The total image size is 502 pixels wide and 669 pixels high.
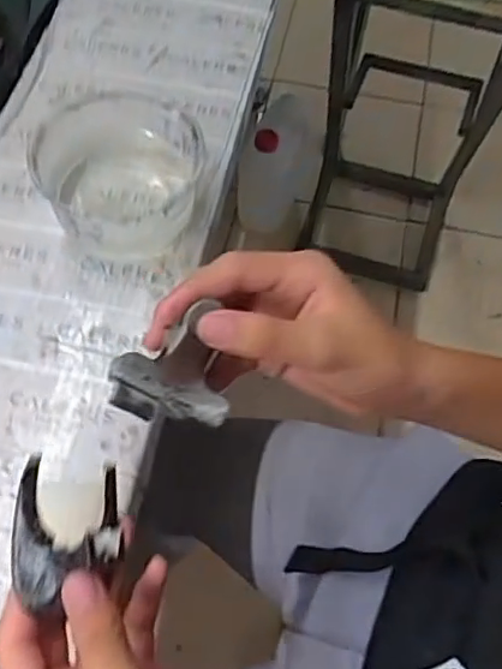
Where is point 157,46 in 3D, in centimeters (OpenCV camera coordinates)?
(-8.2, -25.3, 59.5)

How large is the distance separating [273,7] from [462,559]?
1.677ft

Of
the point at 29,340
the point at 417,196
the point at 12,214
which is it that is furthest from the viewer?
the point at 417,196

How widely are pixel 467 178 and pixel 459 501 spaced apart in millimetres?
1376

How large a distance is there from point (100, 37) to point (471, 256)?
44.18 inches

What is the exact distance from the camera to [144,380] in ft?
1.01

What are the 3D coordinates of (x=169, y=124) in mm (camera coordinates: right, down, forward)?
(-59, -152, 488)

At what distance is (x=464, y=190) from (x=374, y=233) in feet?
1.10

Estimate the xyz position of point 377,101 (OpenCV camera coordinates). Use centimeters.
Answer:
(31.7, -58.5, 172.2)

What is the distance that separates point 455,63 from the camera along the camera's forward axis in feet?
4.39

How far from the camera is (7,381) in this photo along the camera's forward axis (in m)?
0.44

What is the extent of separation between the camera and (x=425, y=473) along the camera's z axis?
1.726ft

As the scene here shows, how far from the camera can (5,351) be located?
1.467ft

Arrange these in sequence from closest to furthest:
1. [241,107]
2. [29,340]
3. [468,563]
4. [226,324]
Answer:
[226,324] < [468,563] < [29,340] < [241,107]

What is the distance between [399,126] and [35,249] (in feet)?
4.95

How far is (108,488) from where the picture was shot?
12.60 inches

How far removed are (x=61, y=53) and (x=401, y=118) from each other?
1.36 metres

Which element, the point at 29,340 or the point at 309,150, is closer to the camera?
the point at 29,340

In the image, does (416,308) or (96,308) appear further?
(416,308)

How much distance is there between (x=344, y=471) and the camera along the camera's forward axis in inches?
22.16

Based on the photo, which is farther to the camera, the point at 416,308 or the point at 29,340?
the point at 416,308

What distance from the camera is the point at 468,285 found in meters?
1.50

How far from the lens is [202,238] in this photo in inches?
20.15
